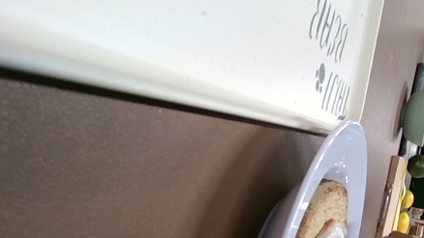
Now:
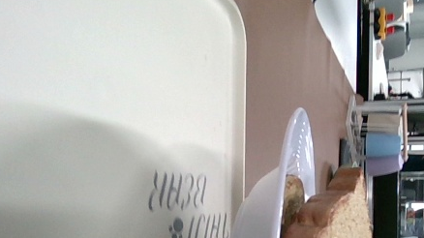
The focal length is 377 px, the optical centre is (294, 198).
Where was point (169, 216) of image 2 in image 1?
[319, 56]
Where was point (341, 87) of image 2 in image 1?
out of view
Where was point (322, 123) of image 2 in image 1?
[414, 35]
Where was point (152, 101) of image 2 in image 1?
out of view
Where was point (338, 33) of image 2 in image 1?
out of view
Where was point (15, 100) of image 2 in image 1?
out of view
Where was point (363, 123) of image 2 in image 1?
out of view
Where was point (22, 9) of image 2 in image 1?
out of view
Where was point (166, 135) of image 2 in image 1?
out of view
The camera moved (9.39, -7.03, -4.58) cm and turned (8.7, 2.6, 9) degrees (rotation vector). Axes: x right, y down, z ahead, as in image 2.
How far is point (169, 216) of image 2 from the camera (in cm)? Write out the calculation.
In image 1: (319, 56)
Lens distortion: small
With the camera's turn undone = (319, 56) rotated by (-8.7, -2.6, -9) degrees = (284, 117)
Disparity in x = 284 - 169 = 115 px
Pixels from centre = 284 - 294 = -10 px
Depth = (focal length * move right - pixels from centre * move ahead) / disparity = (377 * 9.39 - (-10) * (-4.58)) / 115 = (3540.03 - 45.8) / 115 = 3494.23 / 115 = 30.4 cm
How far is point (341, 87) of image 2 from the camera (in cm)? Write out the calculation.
In image 1: out of view, so can't triangulate
Depth by eye ≈ 104.3 cm
